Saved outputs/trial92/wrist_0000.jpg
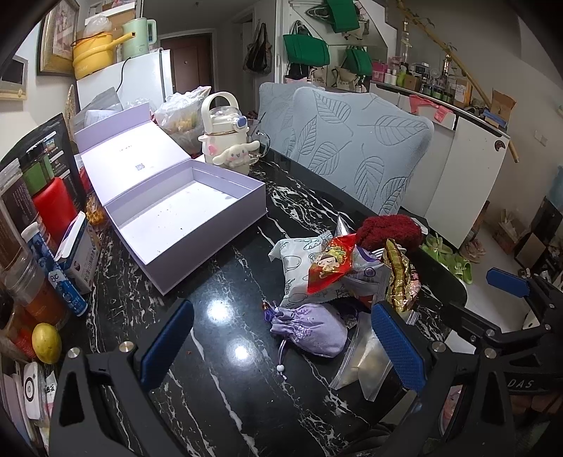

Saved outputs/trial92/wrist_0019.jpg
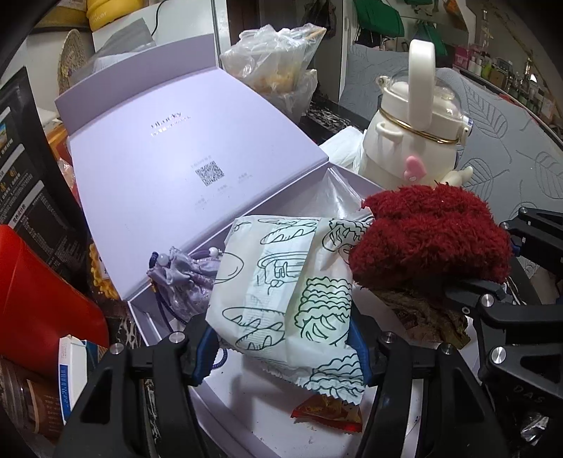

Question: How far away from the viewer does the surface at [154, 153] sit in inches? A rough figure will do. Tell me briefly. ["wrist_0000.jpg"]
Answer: Estimated at 16 inches.

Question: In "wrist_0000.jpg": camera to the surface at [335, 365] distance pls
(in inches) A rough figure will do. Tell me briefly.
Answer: Around 8 inches.

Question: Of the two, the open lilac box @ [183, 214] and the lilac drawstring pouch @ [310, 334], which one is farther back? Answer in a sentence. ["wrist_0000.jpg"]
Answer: The open lilac box is more distant.

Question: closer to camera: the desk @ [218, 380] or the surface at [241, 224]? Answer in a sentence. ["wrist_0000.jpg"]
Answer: I'd say the desk @ [218, 380].

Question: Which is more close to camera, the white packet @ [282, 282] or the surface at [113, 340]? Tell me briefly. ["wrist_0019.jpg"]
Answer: Should be the white packet @ [282, 282].

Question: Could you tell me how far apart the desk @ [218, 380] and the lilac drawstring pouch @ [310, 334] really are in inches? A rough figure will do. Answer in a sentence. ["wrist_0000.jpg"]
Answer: It's about 4 inches.

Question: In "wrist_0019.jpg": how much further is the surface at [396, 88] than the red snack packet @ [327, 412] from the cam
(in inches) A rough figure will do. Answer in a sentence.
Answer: My estimate is 1 inch.

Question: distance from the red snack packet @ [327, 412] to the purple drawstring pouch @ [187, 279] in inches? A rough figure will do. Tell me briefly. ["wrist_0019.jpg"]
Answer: roughly 5 inches

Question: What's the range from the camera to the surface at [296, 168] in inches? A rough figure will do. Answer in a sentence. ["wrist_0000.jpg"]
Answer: It's roughly 20 inches from the lens.

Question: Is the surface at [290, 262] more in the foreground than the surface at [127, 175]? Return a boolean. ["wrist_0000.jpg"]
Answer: True

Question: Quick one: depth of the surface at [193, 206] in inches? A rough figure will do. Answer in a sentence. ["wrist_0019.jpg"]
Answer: It's 6 inches away.

